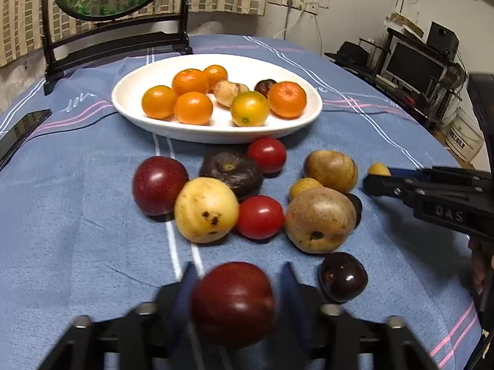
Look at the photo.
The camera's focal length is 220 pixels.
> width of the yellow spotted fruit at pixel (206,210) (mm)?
Something like 36 mm.
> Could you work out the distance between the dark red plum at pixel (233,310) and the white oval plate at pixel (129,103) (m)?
That's roughly 0.245 m.
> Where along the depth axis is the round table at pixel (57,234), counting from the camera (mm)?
About 124 mm.
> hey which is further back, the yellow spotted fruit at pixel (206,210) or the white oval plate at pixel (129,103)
My answer is the white oval plate.
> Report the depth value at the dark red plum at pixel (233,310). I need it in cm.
Around 8.6 cm.
